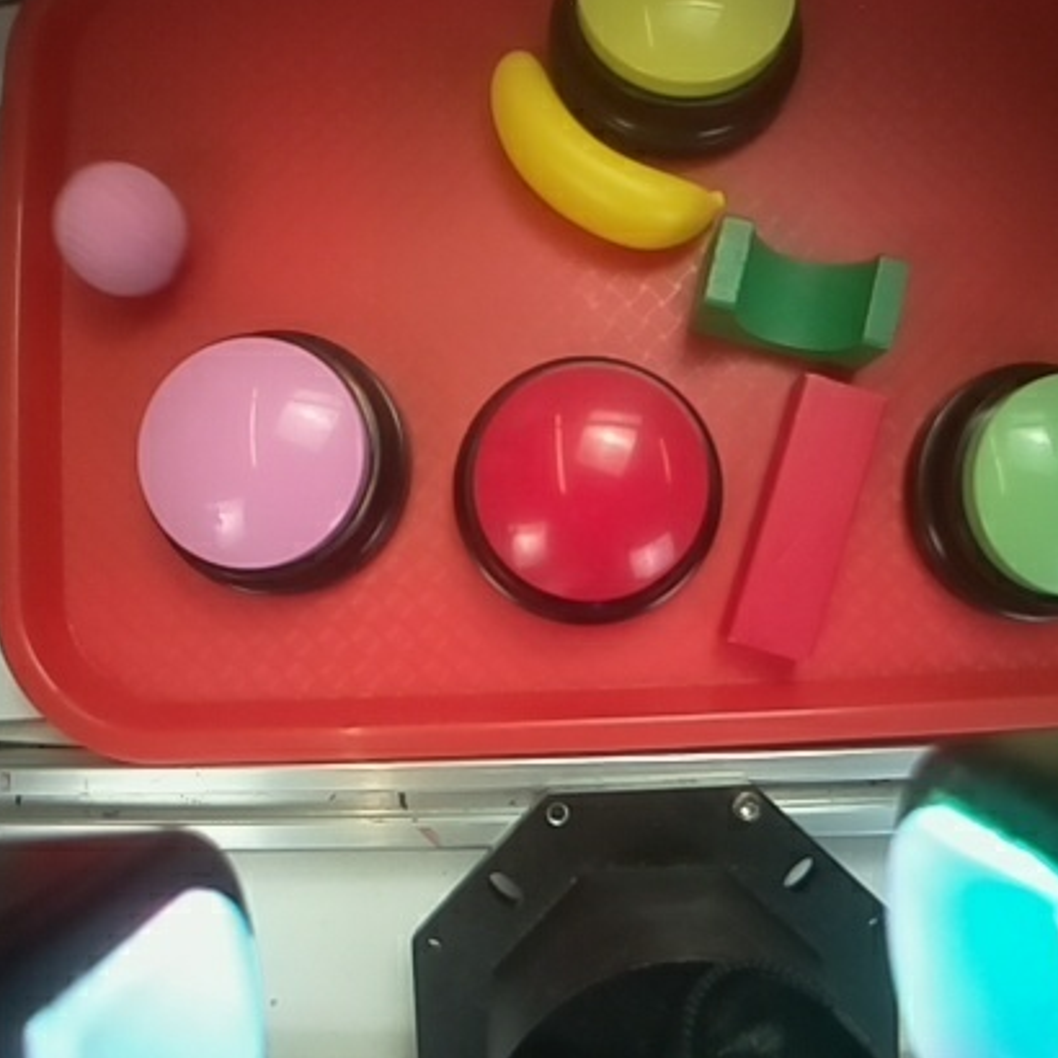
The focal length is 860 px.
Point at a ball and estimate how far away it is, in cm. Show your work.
Position in the image: (125, 230)
Opposite edges: (69, 178), (171, 280)
Apparent size = sqrt((171 - 69)^2 + (280 - 178)^2) = 144 px
Physical size: about 4.4 cm
Depth = focal length * physical size / apparent size = 860 * 4.4 / 144 = 26.3 cm
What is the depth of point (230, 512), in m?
0.260
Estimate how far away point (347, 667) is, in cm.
29.2
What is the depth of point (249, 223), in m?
0.293
